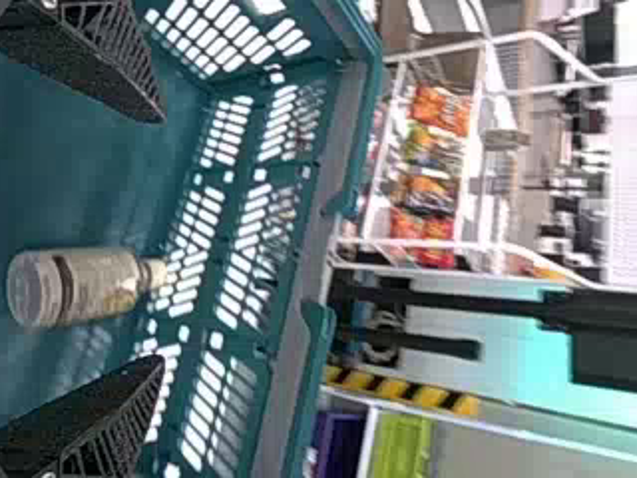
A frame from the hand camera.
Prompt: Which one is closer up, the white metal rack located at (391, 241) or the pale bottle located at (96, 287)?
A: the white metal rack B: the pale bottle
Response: B

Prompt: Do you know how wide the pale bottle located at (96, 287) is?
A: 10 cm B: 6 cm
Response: B

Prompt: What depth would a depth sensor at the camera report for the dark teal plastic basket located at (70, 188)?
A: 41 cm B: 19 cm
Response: A

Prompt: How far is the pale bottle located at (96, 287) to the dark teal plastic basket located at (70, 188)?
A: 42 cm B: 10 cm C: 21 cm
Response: B

